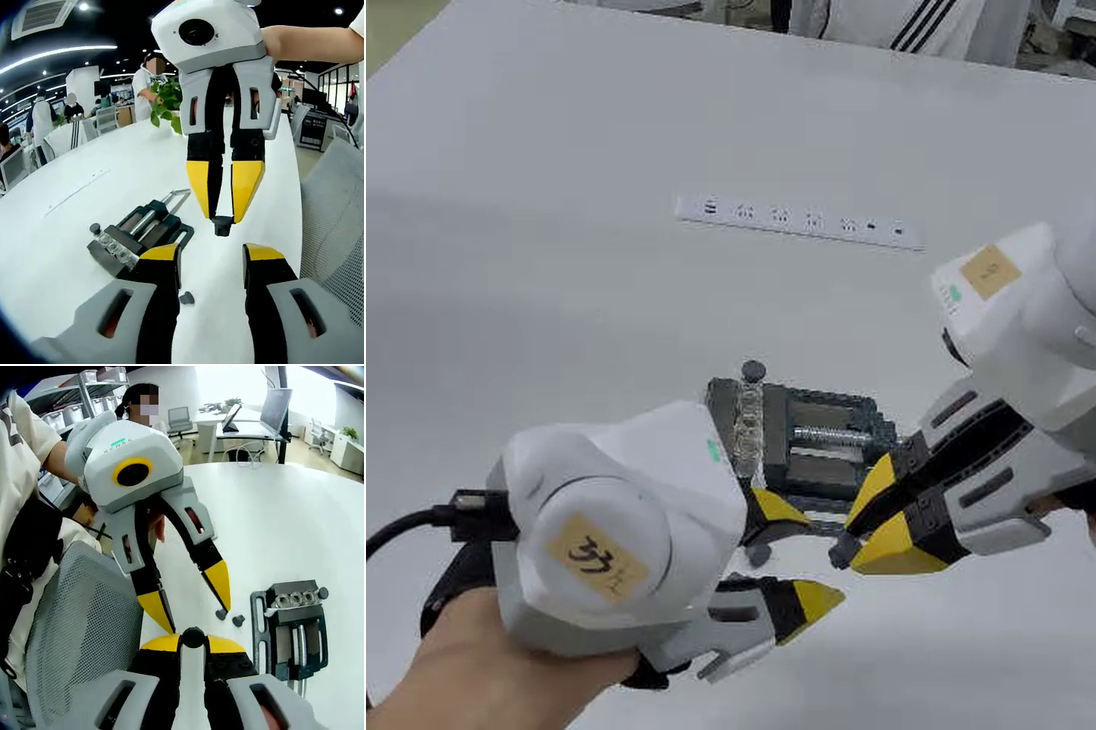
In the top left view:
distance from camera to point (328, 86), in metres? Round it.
2.92 metres.

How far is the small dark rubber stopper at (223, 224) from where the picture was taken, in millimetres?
118 millimetres.

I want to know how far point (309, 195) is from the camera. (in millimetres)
285 millimetres.

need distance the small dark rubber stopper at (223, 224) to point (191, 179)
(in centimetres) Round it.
4 centimetres.

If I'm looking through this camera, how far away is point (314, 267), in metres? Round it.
0.16 metres.

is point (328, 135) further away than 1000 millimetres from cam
Yep.

